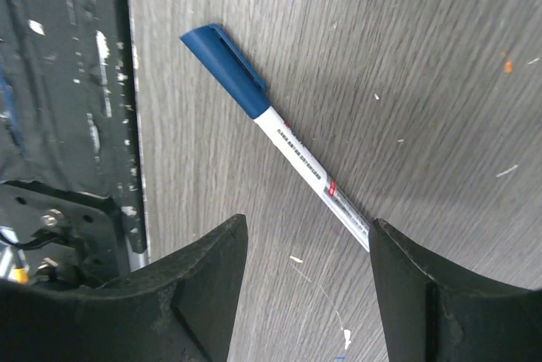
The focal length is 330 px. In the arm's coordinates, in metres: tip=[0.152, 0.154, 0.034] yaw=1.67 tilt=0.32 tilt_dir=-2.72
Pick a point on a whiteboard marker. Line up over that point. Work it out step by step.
Whiteboard marker: pixel (299, 161)
Going straight down, the gripper lands at: (313, 192)
Error right in the image ≈ -0.006 m
Error up in the image ≈ 0.023 m
Image right, in the arm's axes = (cos(yaw), sin(yaw)) = (cos(1.67), sin(1.67)) = (-0.099, 0.995)
Image up, in the arm's axes = (-sin(yaw), cos(yaw)) = (-0.995, -0.099)
Move = error right × image right + error up × image up = -0.006 × (-0.099, 0.995) + 0.023 × (-0.995, -0.099) = (-0.022, -0.008) m
Target = tip + move = (0.152, 0.154) + (-0.022, -0.008) = (0.130, 0.146) m
Length of the move = √((-0.022)² + (-0.008)²) = 0.023 m
Lined up before the move (within 0.02 m)? 0.023 ≥ 0.02, so no
